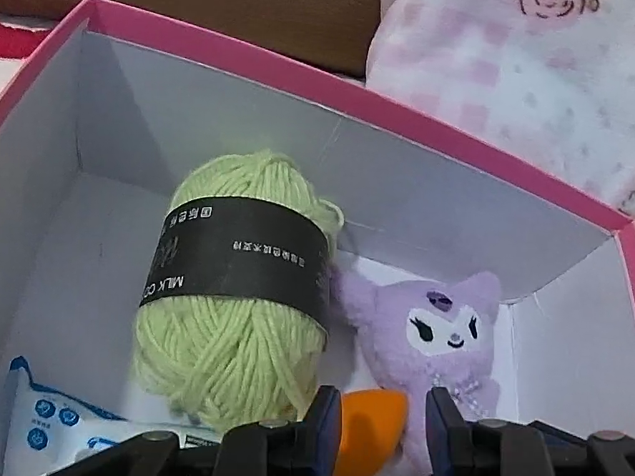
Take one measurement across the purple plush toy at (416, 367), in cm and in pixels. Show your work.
True size ≈ 9.5 cm
Edges: (416, 469), (417, 280)
Size in pixels = √((417 - 416)² + (469 - 280)²) = 189 px
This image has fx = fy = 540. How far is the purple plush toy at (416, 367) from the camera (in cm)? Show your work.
Depth = focal length × true size / size in pixels = 540 × 9.5 / 189 = 27.1 cm
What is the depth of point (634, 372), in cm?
23.4
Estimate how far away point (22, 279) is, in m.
0.201
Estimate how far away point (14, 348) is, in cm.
19.3
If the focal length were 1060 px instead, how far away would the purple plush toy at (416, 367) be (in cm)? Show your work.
Depth = focal length × true size / size in pixels = 1060 × 9.5 / 189 = 53.3 cm
